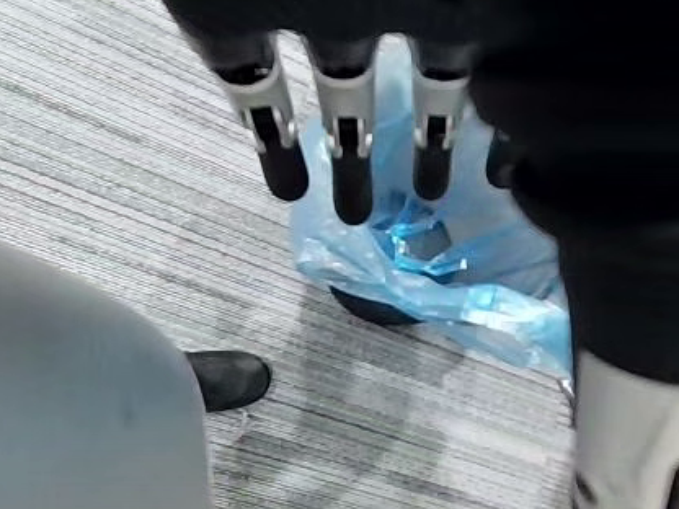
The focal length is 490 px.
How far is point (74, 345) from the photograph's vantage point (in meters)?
0.132

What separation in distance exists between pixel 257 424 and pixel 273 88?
1.565 ft

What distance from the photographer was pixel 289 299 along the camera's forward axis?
1.899 feet

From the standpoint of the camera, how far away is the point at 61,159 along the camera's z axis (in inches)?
22.24

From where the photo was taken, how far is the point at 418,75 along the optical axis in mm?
138

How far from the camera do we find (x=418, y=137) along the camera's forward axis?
0.542 feet

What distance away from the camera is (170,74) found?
607 mm

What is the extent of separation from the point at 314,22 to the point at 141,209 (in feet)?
1.768

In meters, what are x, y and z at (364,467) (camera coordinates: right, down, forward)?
(0.030, 0.251, 0.558)

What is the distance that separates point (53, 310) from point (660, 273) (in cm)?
13.5

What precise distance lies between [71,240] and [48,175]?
0.235 ft

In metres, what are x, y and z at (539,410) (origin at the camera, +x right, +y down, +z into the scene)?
(0.268, 0.208, 0.616)

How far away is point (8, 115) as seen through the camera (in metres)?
0.565

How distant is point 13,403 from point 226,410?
1.490ft

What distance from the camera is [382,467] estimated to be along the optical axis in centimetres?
56.2

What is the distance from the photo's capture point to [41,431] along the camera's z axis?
11.4cm

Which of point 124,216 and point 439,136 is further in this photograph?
point 124,216

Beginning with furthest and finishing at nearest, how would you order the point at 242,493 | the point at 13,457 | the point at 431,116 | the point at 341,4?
1. the point at 242,493
2. the point at 431,116
3. the point at 13,457
4. the point at 341,4

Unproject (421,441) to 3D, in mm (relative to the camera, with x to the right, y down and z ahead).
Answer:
(101, 229, 577)

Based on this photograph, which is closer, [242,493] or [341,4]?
[341,4]

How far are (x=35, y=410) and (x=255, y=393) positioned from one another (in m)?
0.445

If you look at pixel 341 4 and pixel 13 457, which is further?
pixel 13 457

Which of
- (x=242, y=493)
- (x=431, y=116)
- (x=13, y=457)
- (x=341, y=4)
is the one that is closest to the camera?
(x=341, y=4)
